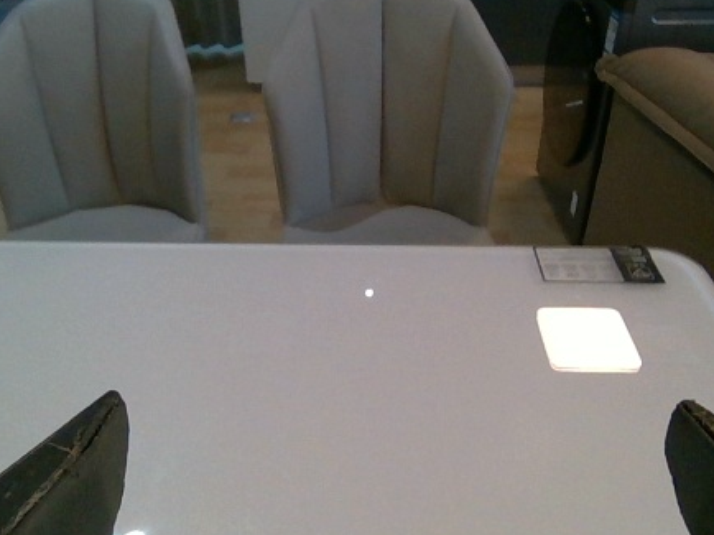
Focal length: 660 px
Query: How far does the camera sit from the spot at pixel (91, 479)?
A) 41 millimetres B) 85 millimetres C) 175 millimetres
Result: B
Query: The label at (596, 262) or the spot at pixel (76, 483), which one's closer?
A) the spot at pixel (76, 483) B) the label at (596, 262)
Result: A
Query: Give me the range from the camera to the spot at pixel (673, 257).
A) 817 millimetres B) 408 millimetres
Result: A
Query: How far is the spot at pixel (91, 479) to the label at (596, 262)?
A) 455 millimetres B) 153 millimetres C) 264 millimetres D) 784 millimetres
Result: D
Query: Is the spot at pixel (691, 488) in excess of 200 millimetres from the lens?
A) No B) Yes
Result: A
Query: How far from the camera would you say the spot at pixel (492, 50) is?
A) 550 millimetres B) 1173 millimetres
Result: B
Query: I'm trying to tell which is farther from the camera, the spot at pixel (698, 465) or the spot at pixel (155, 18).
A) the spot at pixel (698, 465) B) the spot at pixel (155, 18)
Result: B
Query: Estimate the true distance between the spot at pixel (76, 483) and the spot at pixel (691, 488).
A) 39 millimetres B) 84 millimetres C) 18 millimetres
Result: B
